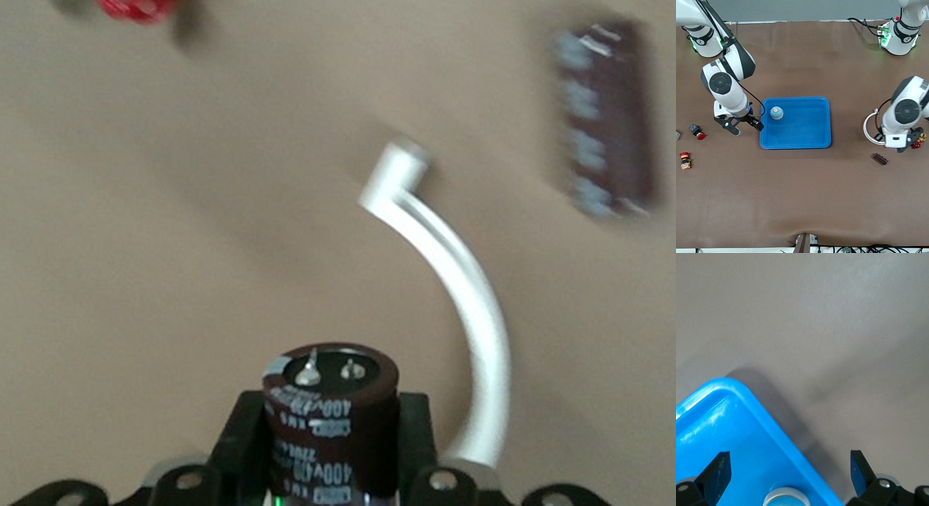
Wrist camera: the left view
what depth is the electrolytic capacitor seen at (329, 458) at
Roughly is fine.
The depth is 14 centimeters.

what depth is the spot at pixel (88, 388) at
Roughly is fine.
The depth is 32 centimeters.

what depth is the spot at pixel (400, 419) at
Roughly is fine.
The depth is 15 centimeters.

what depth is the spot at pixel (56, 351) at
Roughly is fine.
The depth is 32 centimeters.

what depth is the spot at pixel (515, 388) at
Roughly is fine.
The depth is 26 centimeters.

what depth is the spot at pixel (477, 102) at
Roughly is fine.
The depth is 24 centimeters.

